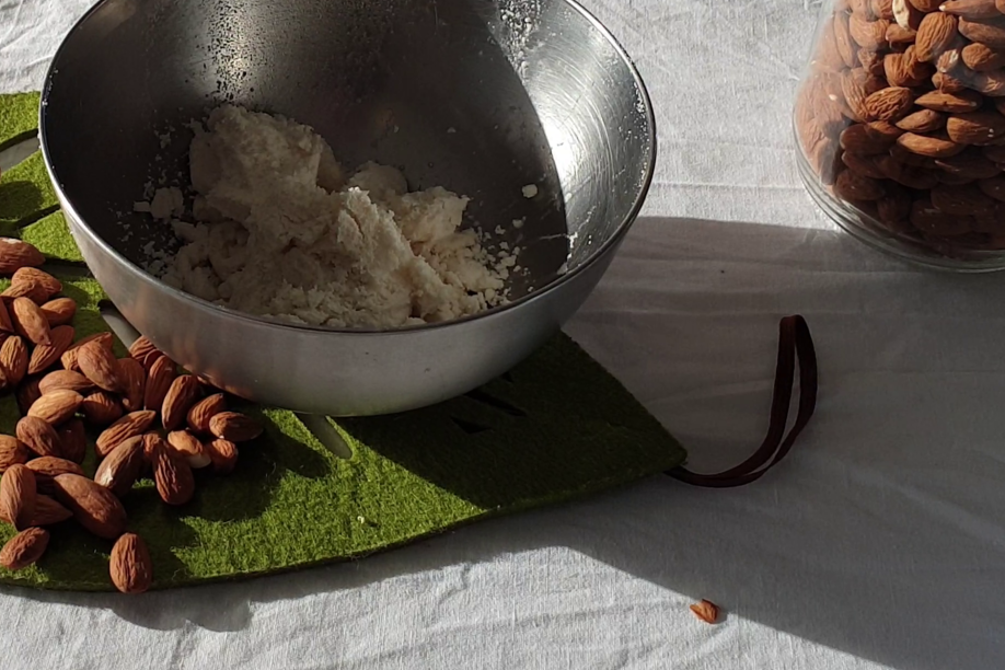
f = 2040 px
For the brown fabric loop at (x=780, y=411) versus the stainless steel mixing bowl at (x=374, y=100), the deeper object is the stainless steel mixing bowl.
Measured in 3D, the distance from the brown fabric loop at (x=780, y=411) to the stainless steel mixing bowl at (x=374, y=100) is 18.1cm.
